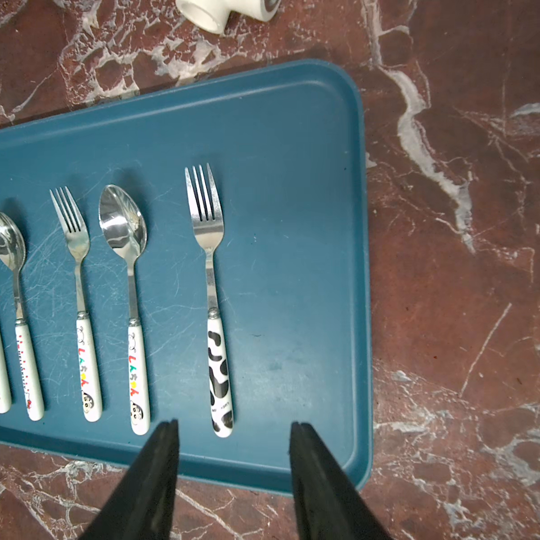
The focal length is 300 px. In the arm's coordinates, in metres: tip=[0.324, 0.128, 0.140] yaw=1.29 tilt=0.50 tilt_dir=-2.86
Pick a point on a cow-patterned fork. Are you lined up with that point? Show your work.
Cow-patterned fork: pixel (204, 203)
Where the gripper would land: (282, 336)
Gap right in the image ≈ -0.055 m
Gap up in the image ≈ 0.087 m
Image right, in the arm's axes = (cos(yaw), sin(yaw)) = (cos(1.29), sin(1.29)) = (0.277, 0.961)
Image up, in the arm's axes = (-sin(yaw), cos(yaw)) = (-0.961, 0.277)
Move = gap right · image right + gap up · image up = -0.055 · (0.277, 0.961) + 0.087 · (-0.961, 0.277) = (-0.099, -0.029) m
Target = tip + move = (0.324, 0.128) + (-0.099, -0.029) = (0.225, 0.099) m
Length of the move = √((-0.099)² + (-0.029)²) = 0.103 m
Lined up (within 0.02 m)? 0.103 ≥ 0.02, so no
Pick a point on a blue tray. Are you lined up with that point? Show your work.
Blue tray: pixel (270, 122)
Where the gripper would land: (282, 336)
Gap right in the image ≈ -0.009 m
Gap up in the image ≈ 0.136 m
Image right, in the arm's axes = (cos(yaw), sin(yaw)) = (cos(1.29), sin(1.29)) = (0.277, 0.961)
Image up, in the arm's axes = (-sin(yaw), cos(yaw)) = (-0.961, 0.277)
Move = gap right · image right + gap up · image up = -0.009 · (0.277, 0.961) + 0.136 · (-0.961, 0.277) = (-0.133, 0.029) m
Target = tip + move = (0.324, 0.128) + (-0.133, 0.029) = (0.191, 0.157) m
Length of the move = √((-0.133)² + 0.029²) = 0.136 m
Lined up (within 0.02 m)? 0.136 ≥ 0.02, so no
